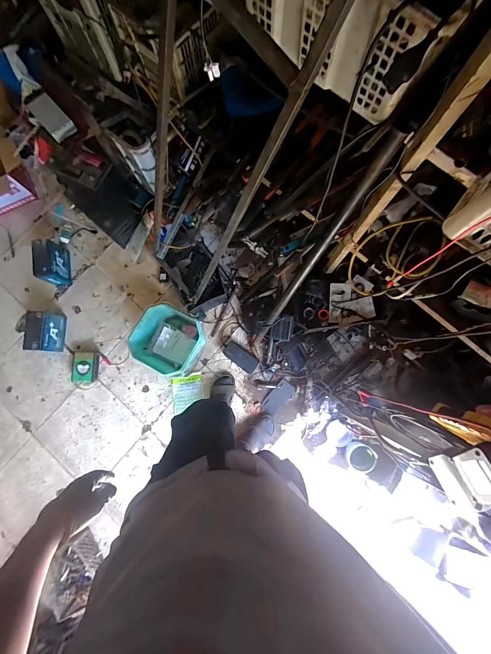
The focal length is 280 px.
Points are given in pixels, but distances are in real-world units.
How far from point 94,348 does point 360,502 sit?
4.838 feet

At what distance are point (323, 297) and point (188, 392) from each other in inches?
30.77

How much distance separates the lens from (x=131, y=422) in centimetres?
138.2

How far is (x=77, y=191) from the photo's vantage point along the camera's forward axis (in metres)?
1.288

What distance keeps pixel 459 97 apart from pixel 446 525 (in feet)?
4.815

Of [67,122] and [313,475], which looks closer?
[67,122]

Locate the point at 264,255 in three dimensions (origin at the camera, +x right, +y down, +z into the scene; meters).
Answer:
(0.062, -0.242, 0.956)

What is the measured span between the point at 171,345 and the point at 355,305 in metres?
0.851

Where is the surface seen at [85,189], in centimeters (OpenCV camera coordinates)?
(-68.4, -58.7, 121.6)

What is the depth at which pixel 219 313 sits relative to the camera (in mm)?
1442

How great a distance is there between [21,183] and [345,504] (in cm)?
226.9

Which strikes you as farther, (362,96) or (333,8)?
(362,96)

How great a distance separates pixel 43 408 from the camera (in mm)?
1408

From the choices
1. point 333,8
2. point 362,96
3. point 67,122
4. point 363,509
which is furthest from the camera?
point 363,509

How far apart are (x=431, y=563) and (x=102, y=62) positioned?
2.283 meters

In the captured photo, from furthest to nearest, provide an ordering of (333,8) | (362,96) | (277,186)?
(277,186)
(362,96)
(333,8)

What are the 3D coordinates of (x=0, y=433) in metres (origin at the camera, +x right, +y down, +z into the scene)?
(-1.226, 0.531, 1.423)

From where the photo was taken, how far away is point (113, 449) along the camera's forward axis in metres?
1.361

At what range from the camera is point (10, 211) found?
1.525 metres

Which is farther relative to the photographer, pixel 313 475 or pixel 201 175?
pixel 313 475

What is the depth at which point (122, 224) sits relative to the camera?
138.4 cm

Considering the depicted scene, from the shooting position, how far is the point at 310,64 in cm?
38.5

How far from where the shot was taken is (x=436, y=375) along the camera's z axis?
122.1 cm
